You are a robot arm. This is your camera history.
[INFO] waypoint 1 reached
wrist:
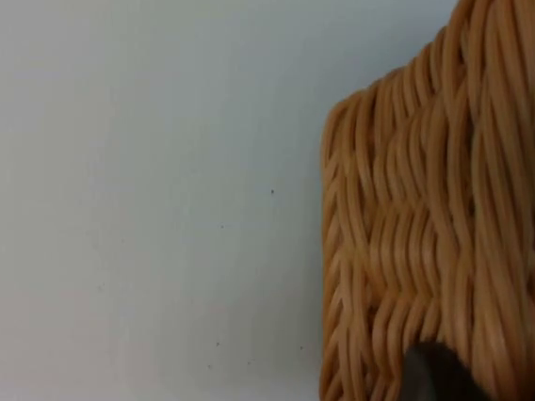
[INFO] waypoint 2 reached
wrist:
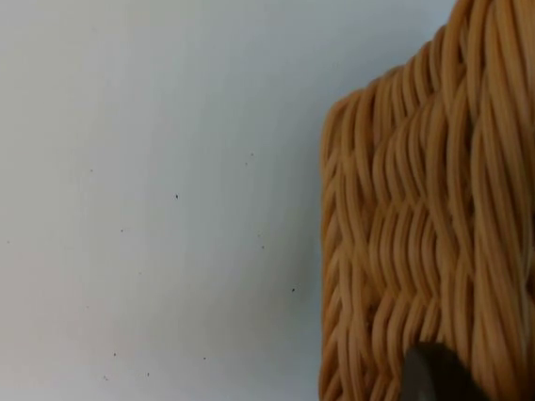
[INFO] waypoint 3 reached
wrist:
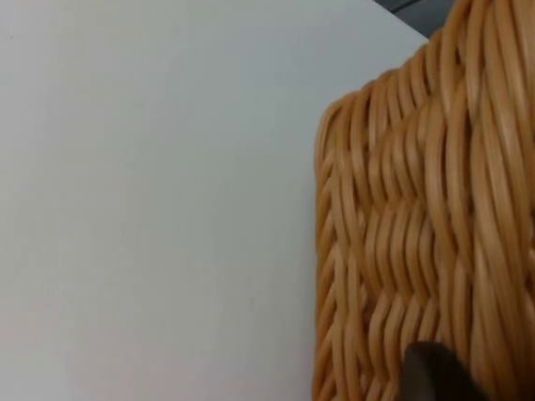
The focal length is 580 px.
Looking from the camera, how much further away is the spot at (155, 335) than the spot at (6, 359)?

1.1 inches

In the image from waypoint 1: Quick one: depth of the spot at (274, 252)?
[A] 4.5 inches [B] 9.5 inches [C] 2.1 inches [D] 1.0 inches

[B]

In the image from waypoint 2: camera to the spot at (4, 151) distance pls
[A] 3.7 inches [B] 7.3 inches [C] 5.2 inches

[B]

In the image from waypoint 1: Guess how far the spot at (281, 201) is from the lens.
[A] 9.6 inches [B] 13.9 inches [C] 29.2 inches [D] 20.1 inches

[A]

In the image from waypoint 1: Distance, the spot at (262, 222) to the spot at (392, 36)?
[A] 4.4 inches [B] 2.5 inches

[A]

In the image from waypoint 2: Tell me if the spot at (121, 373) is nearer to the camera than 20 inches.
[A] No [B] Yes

[B]

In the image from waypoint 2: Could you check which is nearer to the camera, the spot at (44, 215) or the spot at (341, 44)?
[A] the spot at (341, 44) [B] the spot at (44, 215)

[B]

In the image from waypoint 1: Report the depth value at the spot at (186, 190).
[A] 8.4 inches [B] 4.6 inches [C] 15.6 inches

[A]

